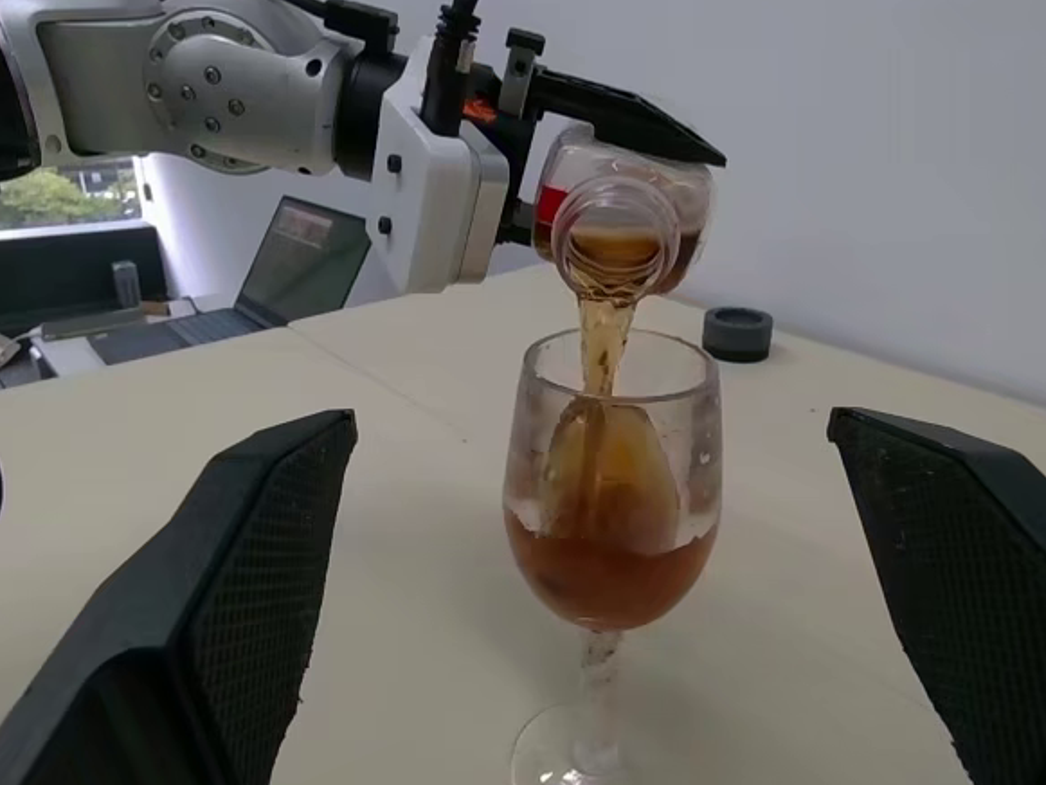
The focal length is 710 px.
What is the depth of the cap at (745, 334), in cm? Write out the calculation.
Real size: about 5.7 cm
Edge pixels: (704, 334), (771, 334)
Apparent size = 771 - 704 = 67 px
Distance = focal length * real size / apparent size = 710 * 5.7 / 67 = 60.4 cm
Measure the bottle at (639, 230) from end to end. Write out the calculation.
Real size: about 5.4 cm
Edge pixels: (538, 195), (698, 251)
Apparent size = sqrt((698 - 538)^2 + (251 - 195)^2) = 170 px
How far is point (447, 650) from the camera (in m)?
0.323
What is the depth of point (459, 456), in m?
0.477
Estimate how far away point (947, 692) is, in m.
0.077
